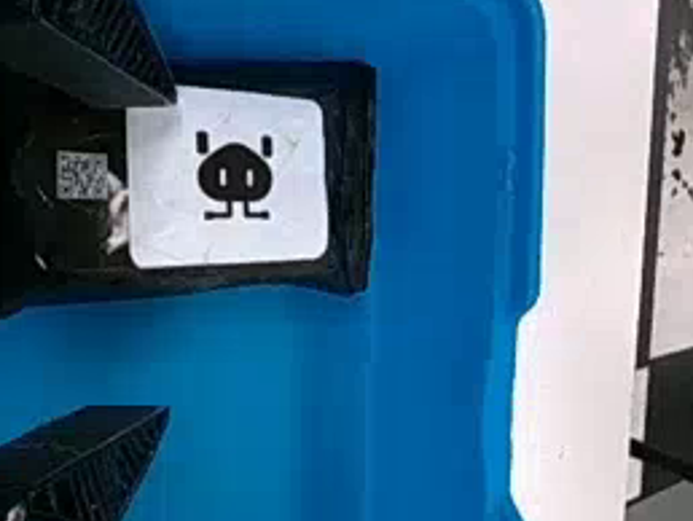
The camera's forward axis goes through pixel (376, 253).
Question: What would the coordinates of the black pouch be in the camera's reference frame (x right, y down, z forward), in m?
Answer: (-0.054, -0.018, 0.182)

Question: How is the white label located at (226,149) positioned relative to the camera? Give its x, y, z in m, where the axes are x right, y down, z forward.
Answer: (-0.048, -0.033, 0.186)

